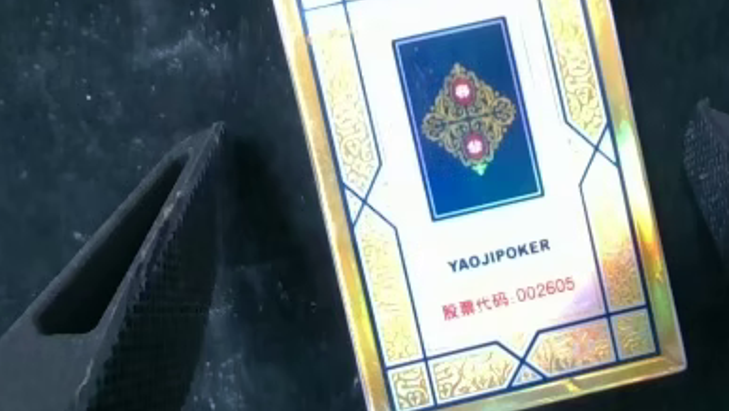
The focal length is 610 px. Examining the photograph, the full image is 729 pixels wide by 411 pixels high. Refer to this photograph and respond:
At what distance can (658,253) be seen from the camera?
0.11 meters

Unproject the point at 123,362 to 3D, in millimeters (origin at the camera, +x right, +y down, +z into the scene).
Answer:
(-28, 18, 76)

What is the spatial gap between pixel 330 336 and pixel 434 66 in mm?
59

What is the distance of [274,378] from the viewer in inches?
5.09

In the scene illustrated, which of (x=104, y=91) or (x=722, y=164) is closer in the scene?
(x=722, y=164)

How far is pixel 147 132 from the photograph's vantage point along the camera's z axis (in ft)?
0.41

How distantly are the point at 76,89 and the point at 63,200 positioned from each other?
22 millimetres

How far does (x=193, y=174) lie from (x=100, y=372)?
1.52 inches

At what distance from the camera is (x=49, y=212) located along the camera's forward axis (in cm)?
12.7

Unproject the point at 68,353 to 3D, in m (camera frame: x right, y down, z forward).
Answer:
(-0.034, 0.017, 0.074)

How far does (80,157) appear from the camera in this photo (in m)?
0.13

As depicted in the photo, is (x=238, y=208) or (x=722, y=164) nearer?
(x=722, y=164)

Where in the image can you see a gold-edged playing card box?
(468, 149)

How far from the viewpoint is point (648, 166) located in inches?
4.83

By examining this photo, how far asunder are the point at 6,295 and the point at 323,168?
0.232 feet

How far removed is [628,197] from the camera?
109 mm

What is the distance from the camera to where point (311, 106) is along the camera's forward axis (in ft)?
0.36
